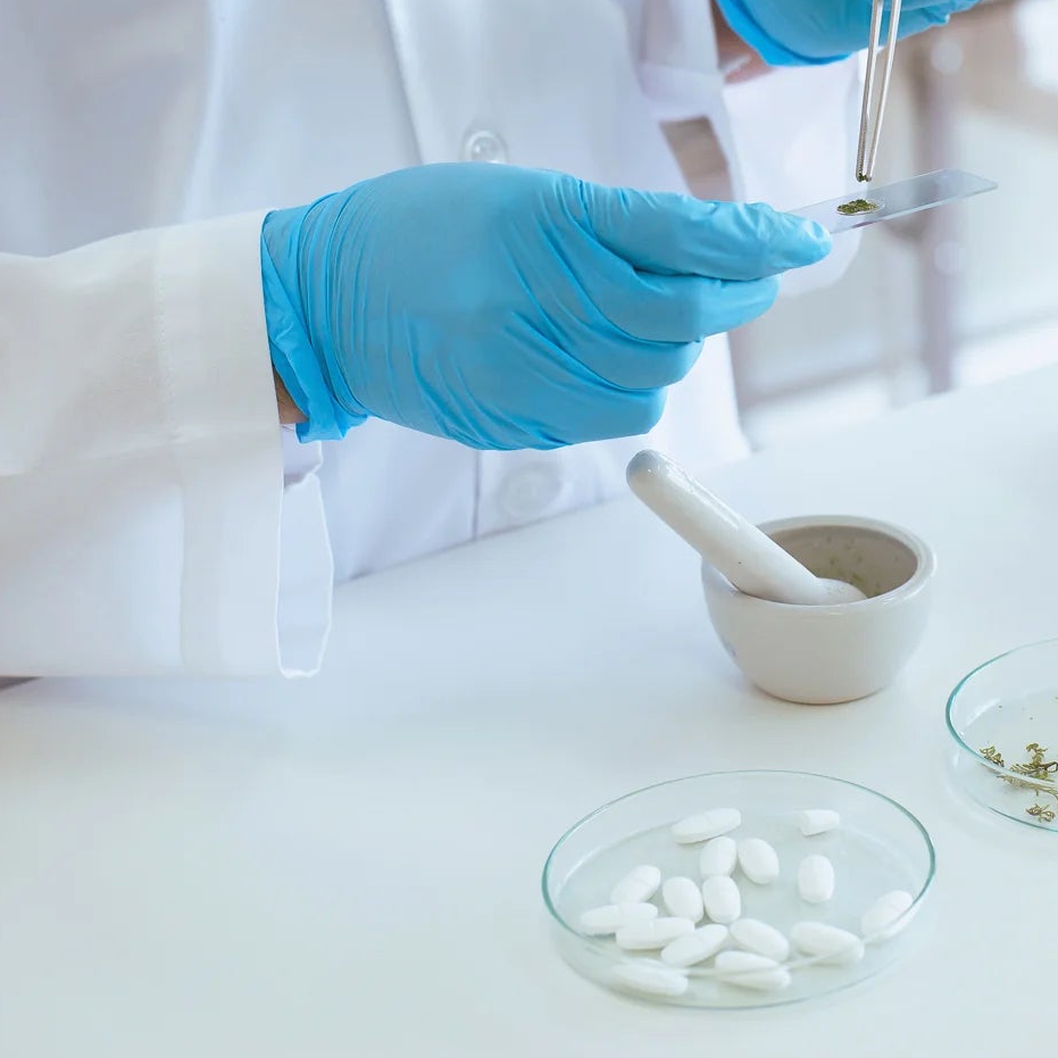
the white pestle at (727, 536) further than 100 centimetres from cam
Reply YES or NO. NO.
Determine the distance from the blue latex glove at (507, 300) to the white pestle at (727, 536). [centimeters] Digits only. 8.9
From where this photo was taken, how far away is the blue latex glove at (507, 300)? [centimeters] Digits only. 82.5
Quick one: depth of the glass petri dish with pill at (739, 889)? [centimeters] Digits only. 78.1
